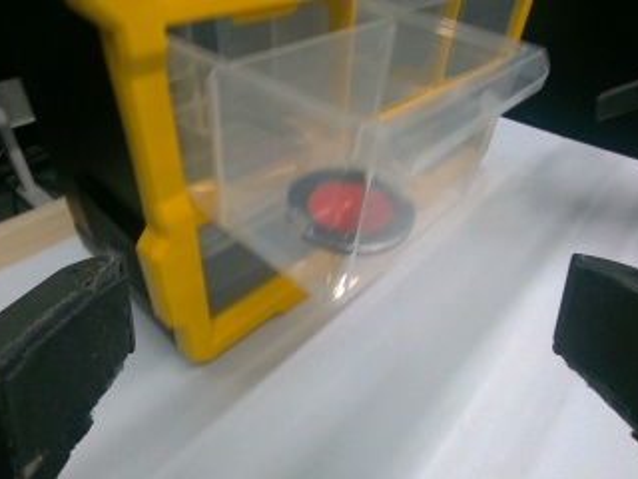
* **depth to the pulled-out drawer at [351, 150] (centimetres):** 13.6
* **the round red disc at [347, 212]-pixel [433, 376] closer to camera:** round red disc at [347, 212]
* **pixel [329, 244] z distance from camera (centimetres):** 16.2
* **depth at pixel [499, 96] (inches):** 6.4
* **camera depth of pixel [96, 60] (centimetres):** 16.7
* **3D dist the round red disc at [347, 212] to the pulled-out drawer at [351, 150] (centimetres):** 2.4
